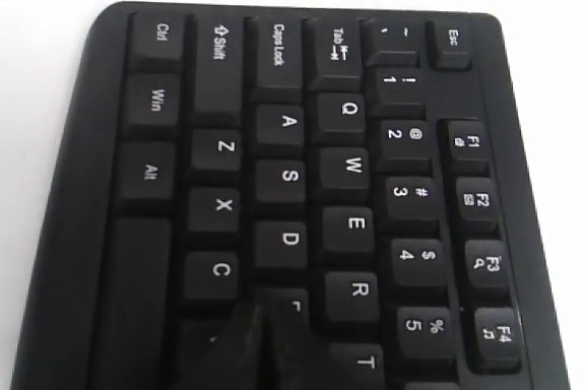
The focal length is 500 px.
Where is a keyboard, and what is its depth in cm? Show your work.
Position in the image: (290, 183)
Endpoints: (40, 245), (541, 245)
Apparent span = 541 - 40 = 501 px
True span ≈ 14.4 cm
Depth = focal length · true span / apparent span = 500 · 14.4 / 501 = 14.4 cm
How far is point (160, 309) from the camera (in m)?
0.13
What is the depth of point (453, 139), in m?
0.15
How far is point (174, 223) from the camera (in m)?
0.14
